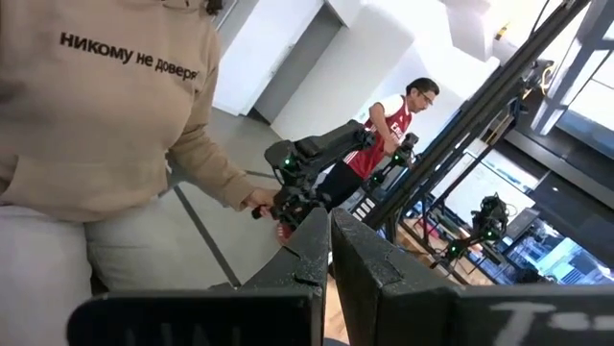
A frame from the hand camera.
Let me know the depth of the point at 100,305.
0.034 m.

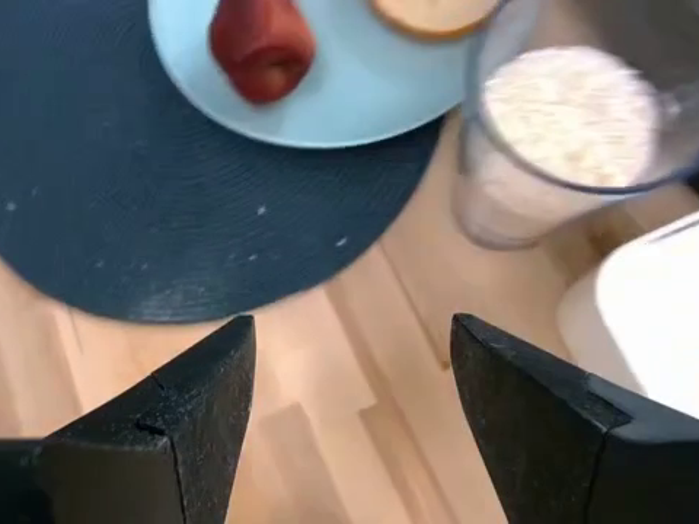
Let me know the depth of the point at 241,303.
0.307 m.

